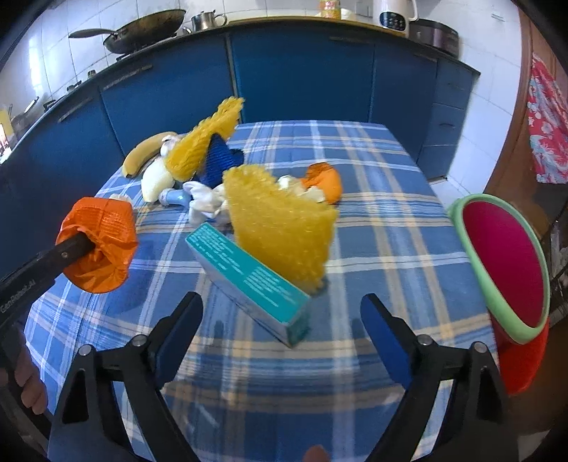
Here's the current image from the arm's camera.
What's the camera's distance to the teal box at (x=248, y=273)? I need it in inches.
About 4.5 inches from the camera.
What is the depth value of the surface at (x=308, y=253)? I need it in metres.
Approximately 0.118 metres.
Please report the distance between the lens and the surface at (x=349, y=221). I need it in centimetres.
20.0 centimetres or so.
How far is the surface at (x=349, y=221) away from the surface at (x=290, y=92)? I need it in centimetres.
roughly 54.1 centimetres
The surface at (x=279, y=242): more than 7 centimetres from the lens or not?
yes
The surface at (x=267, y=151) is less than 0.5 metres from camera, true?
yes
